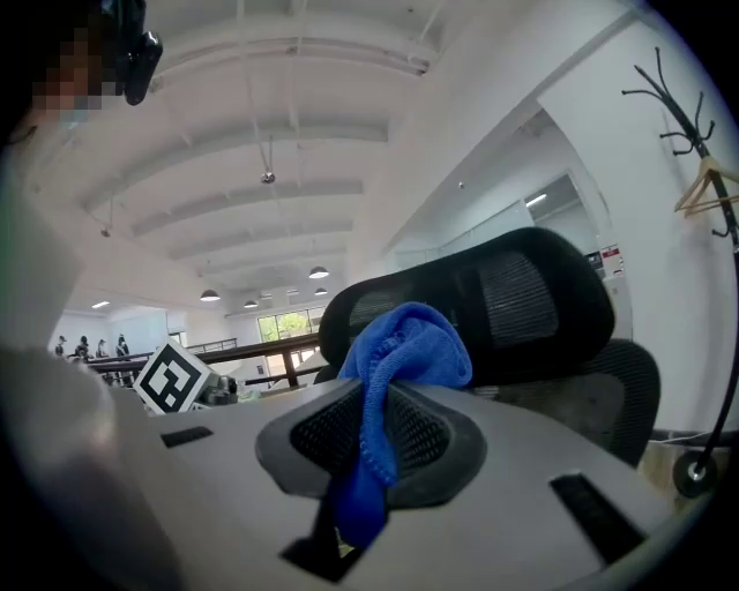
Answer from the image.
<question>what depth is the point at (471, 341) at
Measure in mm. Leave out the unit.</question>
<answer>183</answer>
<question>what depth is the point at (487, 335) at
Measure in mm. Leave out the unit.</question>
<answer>170</answer>
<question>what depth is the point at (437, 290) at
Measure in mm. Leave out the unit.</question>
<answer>229</answer>
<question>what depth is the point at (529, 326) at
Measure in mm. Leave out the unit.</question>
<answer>137</answer>
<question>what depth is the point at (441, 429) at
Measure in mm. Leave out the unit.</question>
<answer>57</answer>
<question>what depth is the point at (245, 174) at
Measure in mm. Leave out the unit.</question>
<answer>2293</answer>
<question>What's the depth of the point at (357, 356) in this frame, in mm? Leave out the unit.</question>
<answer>111</answer>
